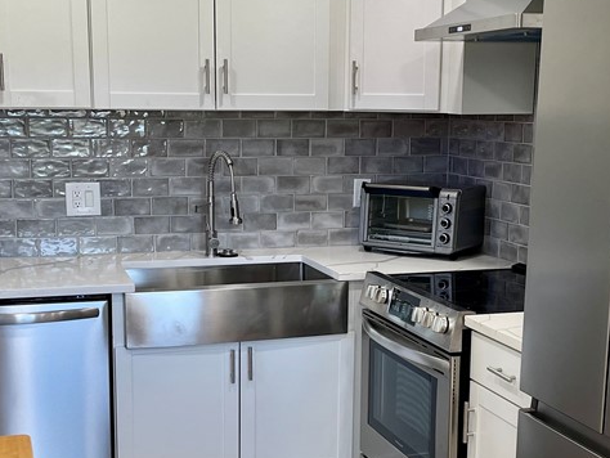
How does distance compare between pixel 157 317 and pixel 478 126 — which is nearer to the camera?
pixel 157 317

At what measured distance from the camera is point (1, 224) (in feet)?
12.1

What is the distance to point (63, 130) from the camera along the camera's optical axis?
372cm

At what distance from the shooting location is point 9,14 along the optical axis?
10.9 feet

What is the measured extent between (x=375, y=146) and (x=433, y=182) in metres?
0.29

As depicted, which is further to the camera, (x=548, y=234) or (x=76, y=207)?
(x=76, y=207)

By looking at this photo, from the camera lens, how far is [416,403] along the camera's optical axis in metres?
2.99

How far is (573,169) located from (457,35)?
1.01 metres

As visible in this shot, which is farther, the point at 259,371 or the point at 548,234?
the point at 259,371

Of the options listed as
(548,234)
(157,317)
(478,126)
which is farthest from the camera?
(478,126)

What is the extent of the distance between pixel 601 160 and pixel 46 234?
7.99 feet

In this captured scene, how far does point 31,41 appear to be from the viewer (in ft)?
11.0

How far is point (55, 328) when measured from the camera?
318cm

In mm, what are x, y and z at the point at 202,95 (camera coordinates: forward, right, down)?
(3553, -379, -491)

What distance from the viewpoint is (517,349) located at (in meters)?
2.40

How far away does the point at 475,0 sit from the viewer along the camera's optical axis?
311cm

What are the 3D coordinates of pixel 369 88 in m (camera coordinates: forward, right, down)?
(3.63, 0.25, -0.53)

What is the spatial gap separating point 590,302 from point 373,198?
193 centimetres

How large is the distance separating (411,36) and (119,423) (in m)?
1.77

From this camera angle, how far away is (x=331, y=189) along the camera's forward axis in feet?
13.3

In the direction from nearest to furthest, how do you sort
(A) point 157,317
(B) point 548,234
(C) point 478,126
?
(B) point 548,234 → (A) point 157,317 → (C) point 478,126

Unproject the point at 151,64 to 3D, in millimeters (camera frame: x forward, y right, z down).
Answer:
(3488, -558, -592)

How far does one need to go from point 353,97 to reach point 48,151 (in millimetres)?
1199
